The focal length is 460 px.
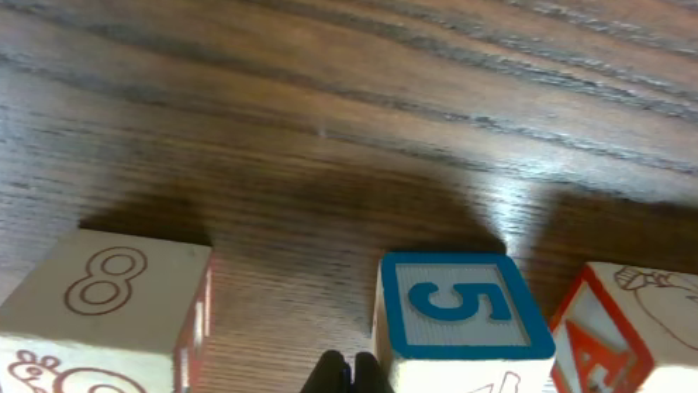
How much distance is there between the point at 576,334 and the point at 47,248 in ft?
0.404

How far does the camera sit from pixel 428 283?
0.309 ft

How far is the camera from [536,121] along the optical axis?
0.289 ft

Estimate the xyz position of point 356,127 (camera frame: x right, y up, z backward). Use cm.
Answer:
(0.1, 1.3, -8.8)

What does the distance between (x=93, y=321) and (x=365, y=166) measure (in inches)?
2.24

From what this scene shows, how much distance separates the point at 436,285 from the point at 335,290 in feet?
0.088

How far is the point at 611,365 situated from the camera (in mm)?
94

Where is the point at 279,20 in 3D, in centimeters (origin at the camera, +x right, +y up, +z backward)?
(-1.2, 3.0, -7.8)

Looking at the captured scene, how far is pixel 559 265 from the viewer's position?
0.107m

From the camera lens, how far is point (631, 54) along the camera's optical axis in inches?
3.22

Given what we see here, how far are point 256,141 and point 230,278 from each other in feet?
0.119

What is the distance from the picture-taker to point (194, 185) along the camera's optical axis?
0.308 ft

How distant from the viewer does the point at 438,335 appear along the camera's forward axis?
84mm

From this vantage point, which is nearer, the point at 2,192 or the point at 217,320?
the point at 2,192

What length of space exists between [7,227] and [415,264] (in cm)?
9.0

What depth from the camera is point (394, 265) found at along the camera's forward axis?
0.099 m

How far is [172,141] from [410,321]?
0.057 meters

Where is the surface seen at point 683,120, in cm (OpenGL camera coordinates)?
(6.5, 1.5, -8.9)

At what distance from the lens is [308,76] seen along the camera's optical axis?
3.26 inches

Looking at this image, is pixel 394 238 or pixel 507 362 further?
pixel 394 238
